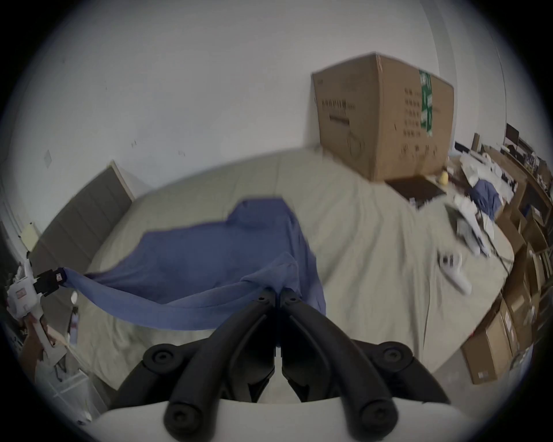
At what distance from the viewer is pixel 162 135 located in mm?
793

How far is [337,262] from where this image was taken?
34.0 centimetres

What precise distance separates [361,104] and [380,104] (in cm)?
11.1

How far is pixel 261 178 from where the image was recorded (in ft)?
2.27

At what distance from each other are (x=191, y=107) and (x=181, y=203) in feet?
1.98

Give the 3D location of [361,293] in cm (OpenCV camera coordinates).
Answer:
(16.9, 14.3, 27.5)

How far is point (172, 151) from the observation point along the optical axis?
88.4 centimetres

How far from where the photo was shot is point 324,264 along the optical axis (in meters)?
0.34

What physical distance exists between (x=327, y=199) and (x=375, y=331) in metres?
0.40

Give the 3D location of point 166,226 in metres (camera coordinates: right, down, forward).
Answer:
(-0.438, 0.019, 0.559)

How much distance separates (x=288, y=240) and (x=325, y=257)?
98 millimetres

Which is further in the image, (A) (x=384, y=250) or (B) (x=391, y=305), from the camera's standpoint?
(A) (x=384, y=250)

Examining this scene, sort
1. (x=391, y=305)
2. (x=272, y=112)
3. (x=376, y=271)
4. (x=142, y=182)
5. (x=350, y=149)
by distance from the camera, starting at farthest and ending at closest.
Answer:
(x=142, y=182) → (x=272, y=112) → (x=350, y=149) → (x=376, y=271) → (x=391, y=305)

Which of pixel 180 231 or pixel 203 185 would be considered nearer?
pixel 180 231

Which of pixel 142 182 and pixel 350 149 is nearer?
pixel 350 149

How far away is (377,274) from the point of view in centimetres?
29.6

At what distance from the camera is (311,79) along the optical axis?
731 millimetres

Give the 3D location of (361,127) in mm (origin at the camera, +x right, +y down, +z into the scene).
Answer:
(333, -367, 518)

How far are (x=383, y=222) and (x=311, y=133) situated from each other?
826 mm

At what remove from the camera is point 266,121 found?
34.77 inches

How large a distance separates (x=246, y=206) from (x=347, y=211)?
31.0cm

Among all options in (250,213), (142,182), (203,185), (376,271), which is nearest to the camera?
(376,271)

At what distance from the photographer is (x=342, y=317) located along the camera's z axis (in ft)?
0.82
